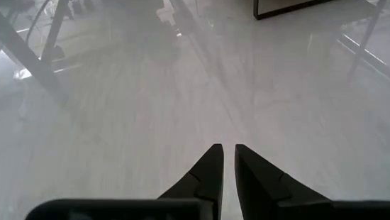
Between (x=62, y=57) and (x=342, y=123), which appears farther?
(x=62, y=57)

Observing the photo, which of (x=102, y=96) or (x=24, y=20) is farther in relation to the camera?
(x=24, y=20)

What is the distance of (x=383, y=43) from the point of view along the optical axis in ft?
0.759

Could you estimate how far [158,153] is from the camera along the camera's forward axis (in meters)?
0.187

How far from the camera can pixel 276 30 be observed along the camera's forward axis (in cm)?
28.0

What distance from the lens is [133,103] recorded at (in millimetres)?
232

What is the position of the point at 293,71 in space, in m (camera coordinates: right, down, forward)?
(0.100, -0.038, 0.225)

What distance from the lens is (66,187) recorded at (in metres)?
0.180

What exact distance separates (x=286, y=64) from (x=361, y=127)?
96 millimetres

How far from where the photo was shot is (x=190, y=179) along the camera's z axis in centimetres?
6.9

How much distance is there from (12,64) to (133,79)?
0.190 meters

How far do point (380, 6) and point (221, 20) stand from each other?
20.4 cm

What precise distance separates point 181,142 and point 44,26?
1.121 feet

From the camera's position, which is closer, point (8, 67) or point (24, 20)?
point (8, 67)

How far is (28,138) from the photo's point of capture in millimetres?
224

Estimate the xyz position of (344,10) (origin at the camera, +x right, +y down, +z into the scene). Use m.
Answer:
(0.193, -0.128, 0.284)

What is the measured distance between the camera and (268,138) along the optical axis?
0.584 ft
